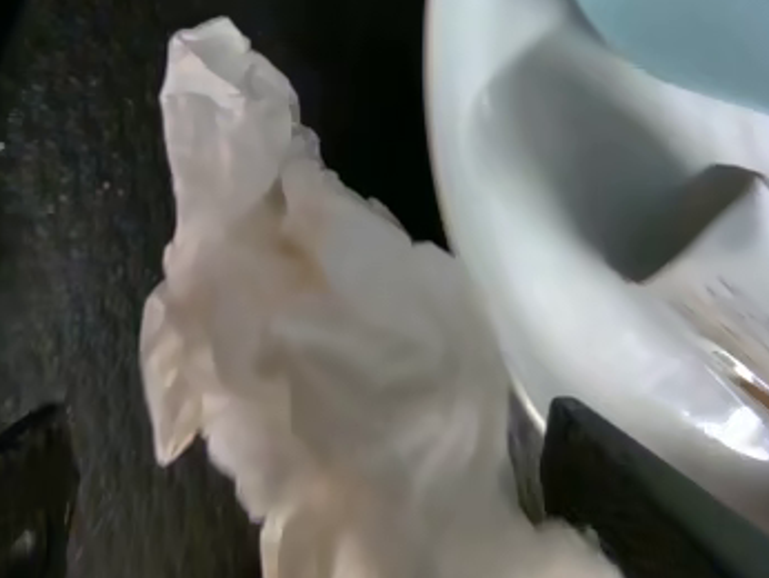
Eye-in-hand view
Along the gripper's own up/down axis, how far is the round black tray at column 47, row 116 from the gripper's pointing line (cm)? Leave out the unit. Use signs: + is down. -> -3.0
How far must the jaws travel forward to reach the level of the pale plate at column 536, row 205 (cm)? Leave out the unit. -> 3.4
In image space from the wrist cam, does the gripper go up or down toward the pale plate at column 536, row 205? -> up
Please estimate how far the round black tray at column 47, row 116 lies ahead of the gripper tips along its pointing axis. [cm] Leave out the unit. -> 3.9
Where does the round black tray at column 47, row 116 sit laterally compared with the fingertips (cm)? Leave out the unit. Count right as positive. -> -4.3
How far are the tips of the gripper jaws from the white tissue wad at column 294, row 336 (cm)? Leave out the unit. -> 1.8
